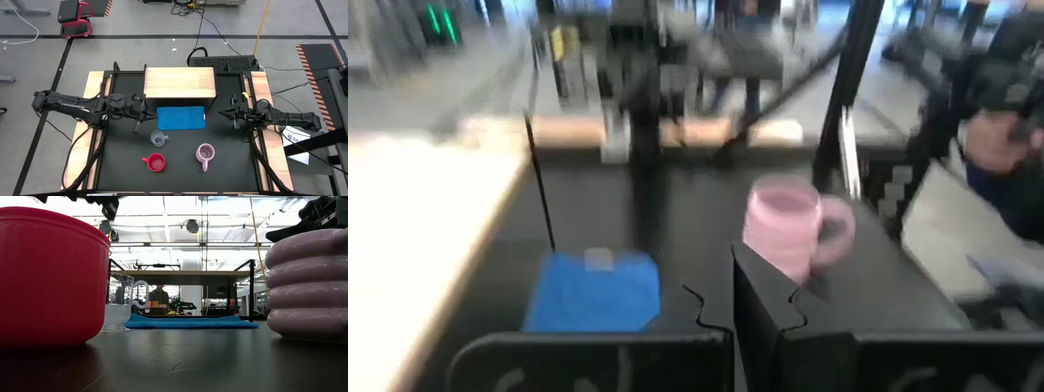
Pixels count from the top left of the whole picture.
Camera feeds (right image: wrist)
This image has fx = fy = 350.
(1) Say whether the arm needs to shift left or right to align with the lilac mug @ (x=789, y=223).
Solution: right
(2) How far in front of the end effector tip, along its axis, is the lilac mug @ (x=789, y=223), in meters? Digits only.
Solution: 0.252
